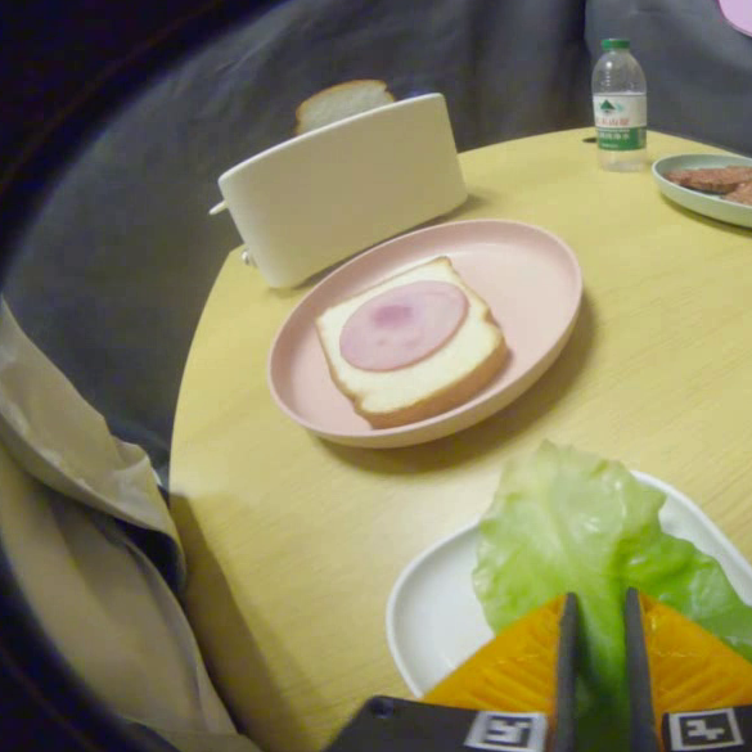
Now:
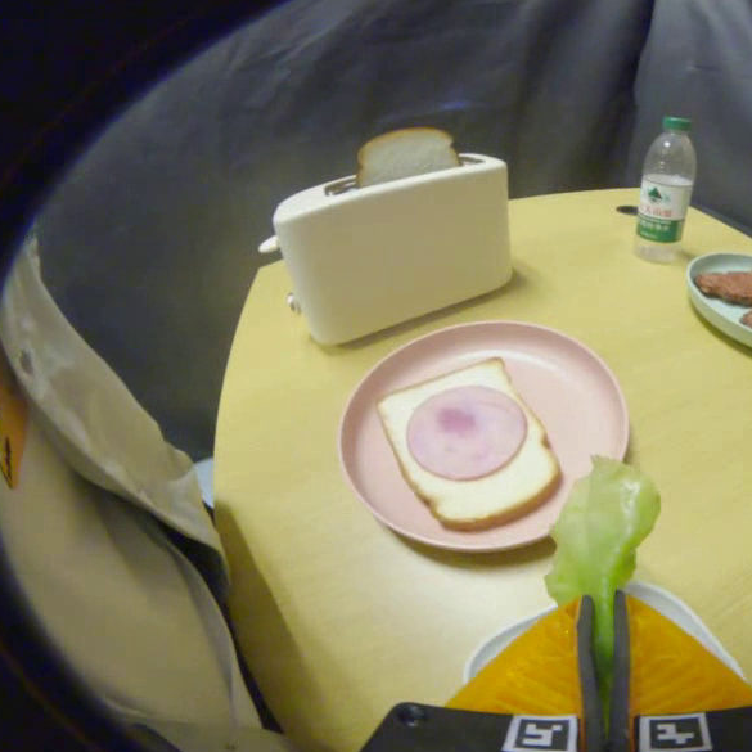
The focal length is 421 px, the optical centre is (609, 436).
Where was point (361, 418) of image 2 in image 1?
[299, 338]
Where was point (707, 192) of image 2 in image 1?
[671, 115]
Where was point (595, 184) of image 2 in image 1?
[558, 128]
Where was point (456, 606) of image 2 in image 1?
[389, 519]
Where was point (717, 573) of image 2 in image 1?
[725, 453]
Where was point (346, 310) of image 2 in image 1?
[298, 251]
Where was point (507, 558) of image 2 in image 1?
[443, 454]
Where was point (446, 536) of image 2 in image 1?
[373, 432]
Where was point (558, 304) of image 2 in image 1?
[518, 212]
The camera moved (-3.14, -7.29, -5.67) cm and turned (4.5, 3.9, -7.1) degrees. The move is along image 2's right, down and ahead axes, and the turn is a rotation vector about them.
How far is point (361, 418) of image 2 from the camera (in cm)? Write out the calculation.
Match in image 1: (299, 338)
Lens distortion: too large to triangulate
Depth by eye ≈ 27.4 cm
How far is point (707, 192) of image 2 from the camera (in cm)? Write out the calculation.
Match in image 1: (671, 115)
Lens distortion: too large to triangulate
Depth by eye ≈ 68.8 cm
